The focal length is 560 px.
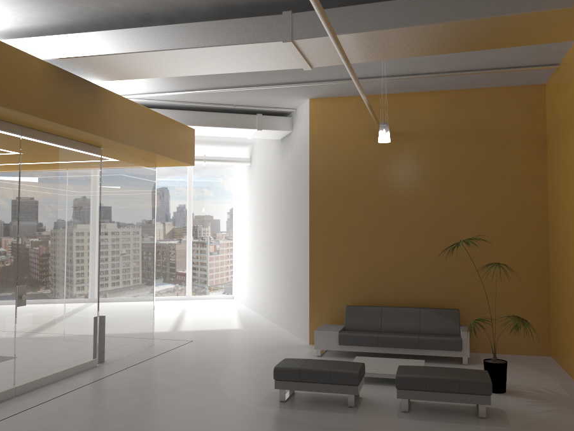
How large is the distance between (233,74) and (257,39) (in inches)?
114

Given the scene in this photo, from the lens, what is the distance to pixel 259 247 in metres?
14.4

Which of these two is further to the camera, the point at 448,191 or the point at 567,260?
the point at 448,191

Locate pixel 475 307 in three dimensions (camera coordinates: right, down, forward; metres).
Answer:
(3.17, 1.55, 9.54)

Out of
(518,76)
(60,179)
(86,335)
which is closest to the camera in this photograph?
(60,179)

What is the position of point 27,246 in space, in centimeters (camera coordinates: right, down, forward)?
(-324, 39, 703)

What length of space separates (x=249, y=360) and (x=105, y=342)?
2.23 meters

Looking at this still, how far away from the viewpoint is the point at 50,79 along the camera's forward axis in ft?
22.0

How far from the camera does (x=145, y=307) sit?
32.3 feet

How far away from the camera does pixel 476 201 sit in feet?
31.5

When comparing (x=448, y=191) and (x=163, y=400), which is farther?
(x=448, y=191)

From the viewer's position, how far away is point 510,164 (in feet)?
31.1

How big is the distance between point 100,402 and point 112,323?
93.6 inches

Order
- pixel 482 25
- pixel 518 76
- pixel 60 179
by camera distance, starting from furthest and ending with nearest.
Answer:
pixel 518 76 > pixel 60 179 > pixel 482 25

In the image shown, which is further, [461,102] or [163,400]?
[461,102]

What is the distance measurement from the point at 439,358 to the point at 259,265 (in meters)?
6.24

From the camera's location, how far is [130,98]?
10.4 m

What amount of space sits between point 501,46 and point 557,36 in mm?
567

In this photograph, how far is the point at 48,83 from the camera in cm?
667

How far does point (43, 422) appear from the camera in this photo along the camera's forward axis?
586 centimetres

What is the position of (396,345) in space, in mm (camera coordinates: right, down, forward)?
(1705, 2016, 8784)

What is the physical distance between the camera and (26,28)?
6993mm

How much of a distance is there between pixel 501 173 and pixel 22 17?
24.6 feet
